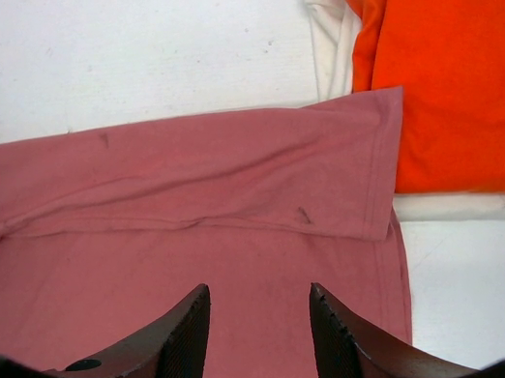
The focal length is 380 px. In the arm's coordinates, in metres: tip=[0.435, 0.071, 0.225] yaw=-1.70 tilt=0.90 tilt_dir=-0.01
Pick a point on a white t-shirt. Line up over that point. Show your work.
White t-shirt: at (333, 40)
Going straight down, the gripper lands at: (295, 261)
Gap right in the picture ~ 0.035 m
Gap up in the picture ~ 0.201 m
Picture right, in the arm's axes = (cos(yaw), sin(yaw)) = (cos(-1.70), sin(-1.70)) = (-0.129, -0.992)
Picture up, in the arm's axes = (-sin(yaw), cos(yaw)) = (0.992, -0.129)
Move = gap right * picture right + gap up * picture up = 0.035 * (-0.129, -0.992) + 0.201 * (0.992, -0.129) = (0.195, -0.061) m
Goal = tip + move = (0.435, 0.071) + (0.195, -0.061) = (0.630, 0.010) m
Length of the move = sqrt(0.195**2 + (-0.061)**2) = 0.204 m
Lined up before moving (within 0.02 m)? 0.204 >= 0.02, so no
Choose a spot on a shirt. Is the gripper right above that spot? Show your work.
Shirt: at (190, 193)
Going straight down, the gripper lands at: (295, 261)
Gap right in the picture ~ -0.099 m
Gap up in the picture ~ 0.064 m
Picture right, in the arm's axes = (cos(yaw), sin(yaw)) = (cos(-1.70), sin(-1.70)) = (-0.129, -0.992)
Picture up, in the arm's axes = (-sin(yaw), cos(yaw)) = (0.992, -0.129)
Move = gap right * picture right + gap up * picture up = -0.099 * (-0.129, -0.992) + 0.064 * (0.992, -0.129) = (0.076, 0.090) m
Goal = tip + move = (0.435, 0.071) + (0.076, 0.090) = (0.511, 0.161) m
Length of the move = sqrt(0.076**2 + 0.090**2) = 0.118 m
Lined up (within 0.02 m)? 0.118 >= 0.02, so no
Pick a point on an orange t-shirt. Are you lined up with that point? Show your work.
Orange t-shirt: at (469, 97)
Going straight down, the gripper lands at: (295, 261)
Gap right in the picture ~ 0.137 m
Gap up in the picture ~ 0.129 m
Picture right, in the arm's axes = (cos(yaw), sin(yaw)) = (cos(-1.70), sin(-1.70)) = (-0.129, -0.992)
Picture up, in the arm's axes = (-sin(yaw), cos(yaw)) = (0.992, -0.129)
Move = gap right * picture right + gap up * picture up = 0.137 * (-0.129, -0.992) + 0.129 * (0.992, -0.129) = (0.110, -0.153) m
Goal = tip + move = (0.435, 0.071) + (0.110, -0.153) = (0.545, -0.082) m
Length of the move = sqrt(0.110**2 + (-0.153)**2) = 0.188 m
Lined up (within 0.02 m)? 0.188 >= 0.02, so no
